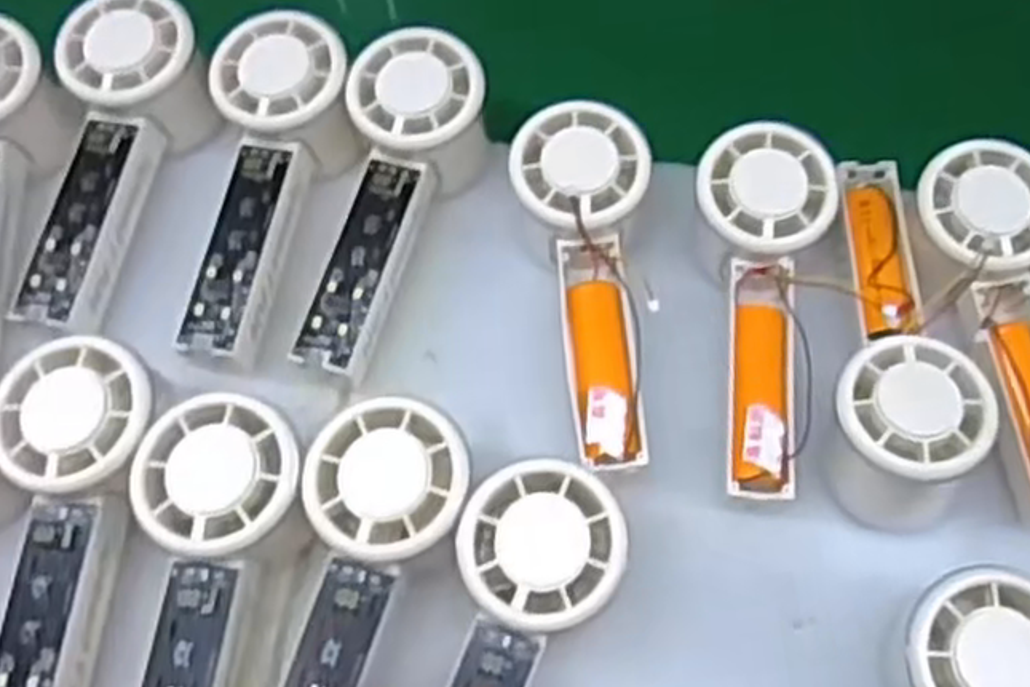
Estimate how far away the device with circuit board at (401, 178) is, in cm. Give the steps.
Edge pixels: (430, 27), (353, 386)
True size ~ 15.8 cm
Size in pixels = sqrt((430 - 353)**2 + (386 - 27)**2) = 367 px
Focal length ~ 1110 px
Distance from the camera = focal length * true size / size in pixels = 1110 * 15.8 / 367 = 47.8 cm
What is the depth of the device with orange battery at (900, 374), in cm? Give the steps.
Edge pixels: (889, 165), (873, 528)
True size ~ 14.9 cm
Size in pixels = sqrt((889 - 873)**2 + (528 - 165)**2) = 363 px
Distance from the camera = focal length * true size / size in pixels = 1110 * 14.9 / 363 = 45.6 cm
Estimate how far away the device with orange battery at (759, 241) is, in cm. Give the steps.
Edge pixels: (766, 121), (766, 501)
True size ~ 15.6 cm
Size in pixels = 501 - 121 = 380 px
Distance from the camera = focal length * true size / size in pixels = 1110 * 15.6 / 380 = 45.6 cm
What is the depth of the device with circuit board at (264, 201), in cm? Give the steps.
Edge pixels: (292, 10), (248, 367)
True size ~ 15.5 cm
Size in pixels = sqrt((292 - 248)**2 + (367 - 10)**2) = 360 px
Distance from the camera = focal length * true size / size in pixels = 1110 * 15.5 / 360 = 47.8 cm
